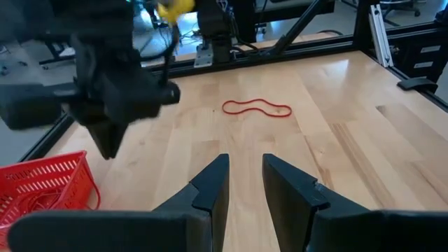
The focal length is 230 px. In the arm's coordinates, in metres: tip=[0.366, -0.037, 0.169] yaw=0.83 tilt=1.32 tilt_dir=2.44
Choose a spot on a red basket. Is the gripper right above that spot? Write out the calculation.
Red basket: pixel (50, 181)
Going straight down, the gripper lands: below the picture
Offset right in the picture ≈ -0.309 m
Offset up in the picture ≈ 0.162 m
Picture right, in the arm's axes = (cos(yaw), sin(yaw)) = (cos(0.83), sin(0.83)) = (0.675, 0.738)
Picture up, in the arm's axes = (-sin(yaw), cos(yaw)) = (-0.738, 0.675)
Move = offset right · picture right + offset up · picture up = -0.309 · (0.675, 0.738) + 0.162 · (-0.738, 0.675) = (-0.328, -0.119) m
Goal = tip + move = (0.366, -0.037) + (-0.328, -0.119) = (0.038, -0.156) m
Length of the move = √((-0.328)² + (-0.119)²) = 0.349 m
Lined up (within 0.02 m)? 0.349 ≥ 0.02, so no
